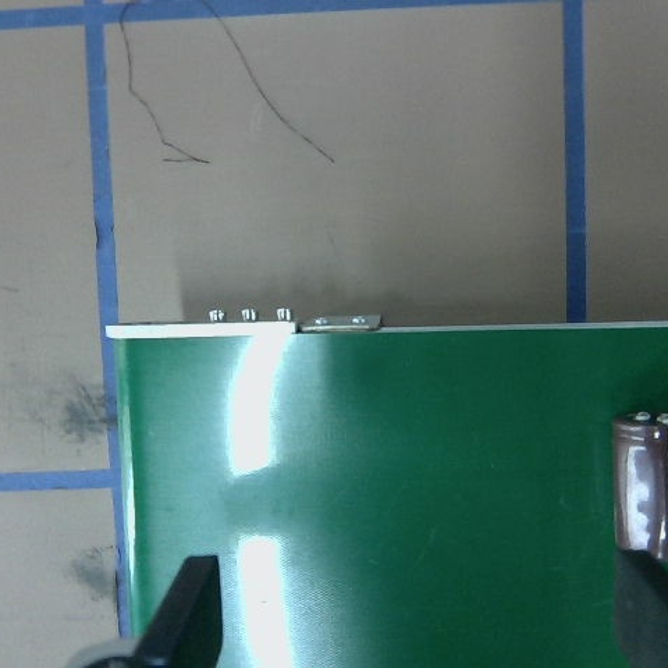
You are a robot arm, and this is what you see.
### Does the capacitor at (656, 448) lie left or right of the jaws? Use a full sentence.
To bring the tool in line with the capacitor at (656, 448), nudge it right.

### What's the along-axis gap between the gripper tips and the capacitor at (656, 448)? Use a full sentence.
The approach-axis offset between the TCP and the capacitor at (656, 448) is 8.9 centimetres.

